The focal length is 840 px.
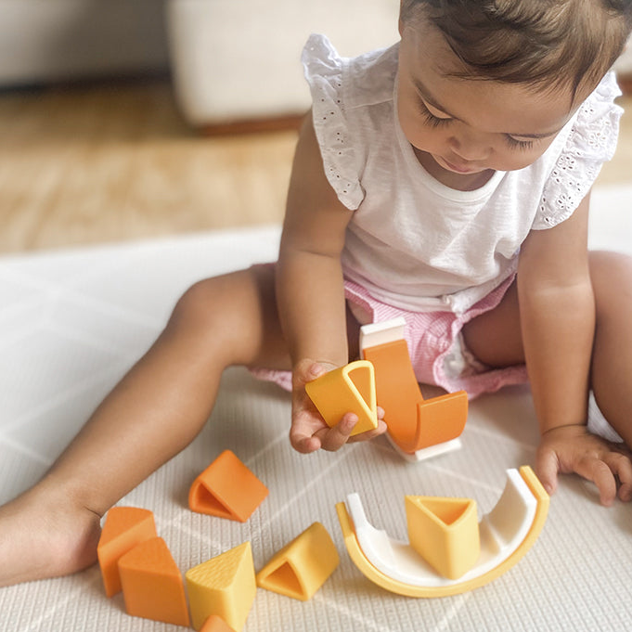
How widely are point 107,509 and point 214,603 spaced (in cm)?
13

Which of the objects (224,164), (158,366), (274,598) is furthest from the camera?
(224,164)

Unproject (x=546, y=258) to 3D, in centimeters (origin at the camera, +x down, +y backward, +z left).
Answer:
(-4, -62, -17)

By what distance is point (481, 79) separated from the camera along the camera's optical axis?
45 cm

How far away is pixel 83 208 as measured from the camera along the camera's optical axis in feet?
4.46

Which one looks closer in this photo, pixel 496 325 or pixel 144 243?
pixel 496 325

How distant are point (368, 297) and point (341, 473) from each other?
14 centimetres

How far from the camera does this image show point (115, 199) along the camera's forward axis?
1.39 m

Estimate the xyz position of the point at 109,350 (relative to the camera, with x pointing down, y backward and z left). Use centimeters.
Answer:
(3, -84, 20)

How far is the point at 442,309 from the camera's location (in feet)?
2.22

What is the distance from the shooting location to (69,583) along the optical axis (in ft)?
1.79

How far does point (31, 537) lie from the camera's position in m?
0.53

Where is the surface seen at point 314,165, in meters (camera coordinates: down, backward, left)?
(-0.11, -0.61, 0.00)

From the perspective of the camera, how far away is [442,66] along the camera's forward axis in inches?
18.1

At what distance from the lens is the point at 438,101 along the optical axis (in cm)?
47

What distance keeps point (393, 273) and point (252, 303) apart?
0.38 ft

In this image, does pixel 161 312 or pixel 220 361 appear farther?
pixel 161 312

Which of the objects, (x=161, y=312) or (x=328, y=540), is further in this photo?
(x=161, y=312)

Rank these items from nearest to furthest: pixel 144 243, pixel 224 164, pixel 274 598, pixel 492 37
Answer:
pixel 492 37 → pixel 274 598 → pixel 144 243 → pixel 224 164

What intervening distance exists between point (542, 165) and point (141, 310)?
490 millimetres

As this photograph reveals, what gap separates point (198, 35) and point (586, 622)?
137cm

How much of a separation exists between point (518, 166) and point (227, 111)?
124 cm

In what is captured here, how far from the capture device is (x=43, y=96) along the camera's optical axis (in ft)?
7.51
